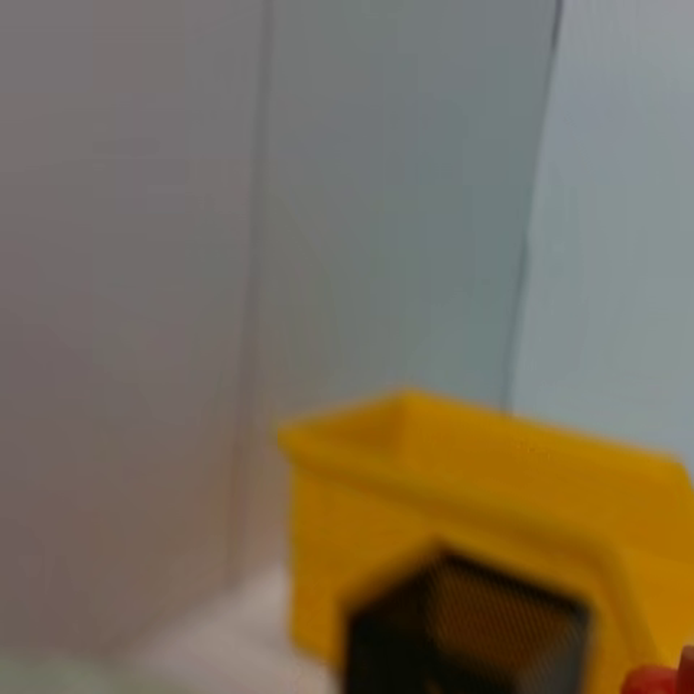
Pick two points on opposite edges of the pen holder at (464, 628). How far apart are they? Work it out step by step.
True span: about 8.8 cm
Edges: (347, 622), (589, 622)
Span in the image = 589 - 347 = 242 px
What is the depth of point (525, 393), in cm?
87.6
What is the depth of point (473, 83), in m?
0.69
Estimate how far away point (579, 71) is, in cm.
81.6
